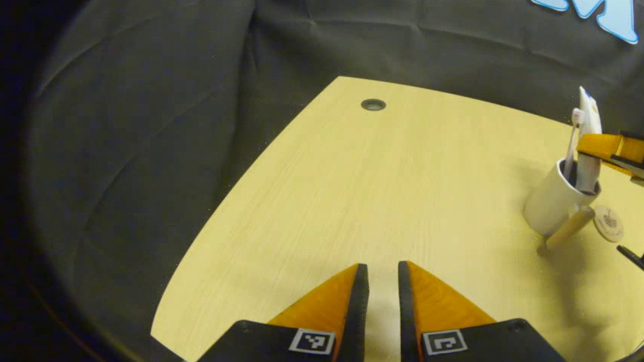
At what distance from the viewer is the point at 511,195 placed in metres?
0.325

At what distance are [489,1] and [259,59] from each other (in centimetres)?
82.2

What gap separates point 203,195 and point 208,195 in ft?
0.100

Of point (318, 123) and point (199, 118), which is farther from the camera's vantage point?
point (199, 118)

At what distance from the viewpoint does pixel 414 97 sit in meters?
0.572

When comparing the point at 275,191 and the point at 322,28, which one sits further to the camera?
the point at 322,28

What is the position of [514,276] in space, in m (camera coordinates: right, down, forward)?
(0.250, 0.162, 0.230)

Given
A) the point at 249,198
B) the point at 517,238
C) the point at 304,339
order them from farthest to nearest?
the point at 249,198, the point at 517,238, the point at 304,339

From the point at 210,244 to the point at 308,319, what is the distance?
29.3 cm

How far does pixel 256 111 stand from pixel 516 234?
101.4 centimetres

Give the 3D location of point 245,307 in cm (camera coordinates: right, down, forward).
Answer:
(-10.7, 18.1, 26.2)

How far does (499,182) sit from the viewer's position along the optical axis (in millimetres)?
347

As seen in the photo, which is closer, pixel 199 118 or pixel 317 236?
pixel 317 236

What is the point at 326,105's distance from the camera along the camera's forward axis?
570 mm

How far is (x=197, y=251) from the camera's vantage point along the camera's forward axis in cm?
32.5

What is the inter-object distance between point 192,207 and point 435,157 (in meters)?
0.853

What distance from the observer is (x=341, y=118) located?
0.526 metres

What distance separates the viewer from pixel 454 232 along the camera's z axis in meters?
0.302

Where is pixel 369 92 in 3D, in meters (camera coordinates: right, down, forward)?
(0.119, -0.272, 0.602)

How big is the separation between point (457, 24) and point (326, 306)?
2.501 feet

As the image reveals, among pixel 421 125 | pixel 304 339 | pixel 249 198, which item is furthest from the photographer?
pixel 421 125

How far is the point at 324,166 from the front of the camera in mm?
425

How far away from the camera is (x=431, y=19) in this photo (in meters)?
0.491
